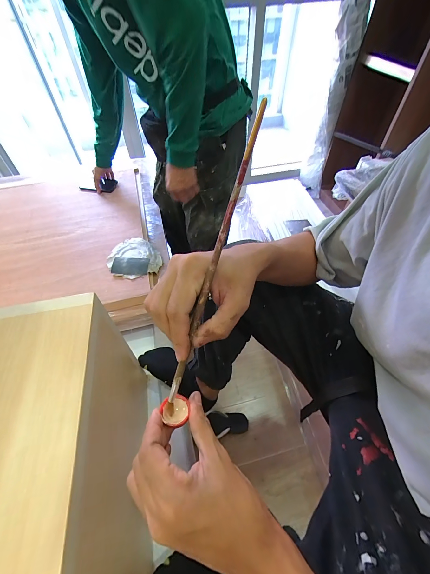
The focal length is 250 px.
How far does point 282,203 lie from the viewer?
3.742 ft

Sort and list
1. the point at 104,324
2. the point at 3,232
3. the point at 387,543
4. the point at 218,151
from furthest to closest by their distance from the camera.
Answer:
the point at 3,232 > the point at 218,151 > the point at 104,324 > the point at 387,543

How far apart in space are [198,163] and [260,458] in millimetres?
1027

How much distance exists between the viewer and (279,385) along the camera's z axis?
3.579 feet

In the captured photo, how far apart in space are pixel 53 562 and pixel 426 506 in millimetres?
383

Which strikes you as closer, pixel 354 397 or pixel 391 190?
pixel 391 190

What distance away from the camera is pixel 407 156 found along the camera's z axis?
0.27 m

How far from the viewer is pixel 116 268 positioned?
0.82 meters

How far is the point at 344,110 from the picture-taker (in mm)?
1702

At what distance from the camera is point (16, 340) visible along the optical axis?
40.2 cm

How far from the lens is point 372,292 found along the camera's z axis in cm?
32.5

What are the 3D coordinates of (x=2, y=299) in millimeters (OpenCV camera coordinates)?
(-661, 38, 790)

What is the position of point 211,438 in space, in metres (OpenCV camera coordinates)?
(-0.003, 0.142, 0.238)

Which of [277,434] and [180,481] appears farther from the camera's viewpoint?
[277,434]

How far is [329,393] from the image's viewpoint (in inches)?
15.91

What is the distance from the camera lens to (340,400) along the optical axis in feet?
1.27

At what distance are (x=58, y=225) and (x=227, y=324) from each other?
3.413 feet

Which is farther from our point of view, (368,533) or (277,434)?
(277,434)

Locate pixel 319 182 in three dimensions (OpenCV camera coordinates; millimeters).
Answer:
(827, -829, 2011)

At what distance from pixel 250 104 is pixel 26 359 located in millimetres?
834

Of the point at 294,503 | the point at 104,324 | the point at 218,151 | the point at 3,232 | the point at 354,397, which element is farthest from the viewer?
the point at 3,232

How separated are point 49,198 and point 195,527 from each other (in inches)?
50.58

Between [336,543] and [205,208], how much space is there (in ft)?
2.56
